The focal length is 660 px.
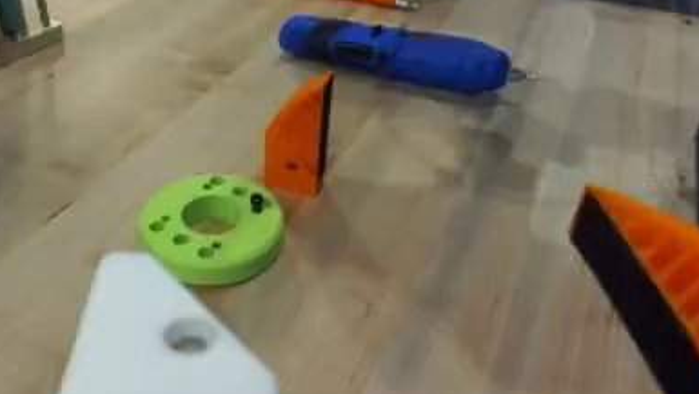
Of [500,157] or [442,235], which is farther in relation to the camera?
[500,157]

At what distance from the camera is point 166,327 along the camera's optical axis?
0.464ft

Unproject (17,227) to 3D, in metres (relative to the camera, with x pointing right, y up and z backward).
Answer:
(-0.215, -0.020, -0.409)

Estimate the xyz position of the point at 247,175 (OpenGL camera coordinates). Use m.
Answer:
(-0.074, 0.016, -0.475)

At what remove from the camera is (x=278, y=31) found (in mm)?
672

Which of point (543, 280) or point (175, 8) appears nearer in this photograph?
point (543, 280)

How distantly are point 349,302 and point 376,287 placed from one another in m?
0.021

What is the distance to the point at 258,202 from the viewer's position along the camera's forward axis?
420 mm

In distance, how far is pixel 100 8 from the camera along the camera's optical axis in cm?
69.1

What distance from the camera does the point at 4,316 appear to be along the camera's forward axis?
35.2cm

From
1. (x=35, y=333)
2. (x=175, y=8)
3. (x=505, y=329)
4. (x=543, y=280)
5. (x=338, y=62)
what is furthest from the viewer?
(x=175, y=8)

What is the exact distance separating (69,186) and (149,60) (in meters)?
0.198

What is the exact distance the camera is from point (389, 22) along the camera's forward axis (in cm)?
71.1

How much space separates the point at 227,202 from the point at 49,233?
116 mm

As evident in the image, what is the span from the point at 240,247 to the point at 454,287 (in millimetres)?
130

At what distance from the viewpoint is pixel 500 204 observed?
0.474 meters

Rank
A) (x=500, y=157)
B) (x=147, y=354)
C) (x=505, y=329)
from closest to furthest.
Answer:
1. (x=147, y=354)
2. (x=505, y=329)
3. (x=500, y=157)

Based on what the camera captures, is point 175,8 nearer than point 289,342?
No

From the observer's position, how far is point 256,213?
16.32 inches

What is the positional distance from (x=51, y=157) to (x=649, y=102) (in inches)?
19.92

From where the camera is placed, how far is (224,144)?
0.504 m

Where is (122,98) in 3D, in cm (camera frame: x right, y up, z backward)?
(-19.3, 8.3, -54.3)

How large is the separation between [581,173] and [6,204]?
0.413m
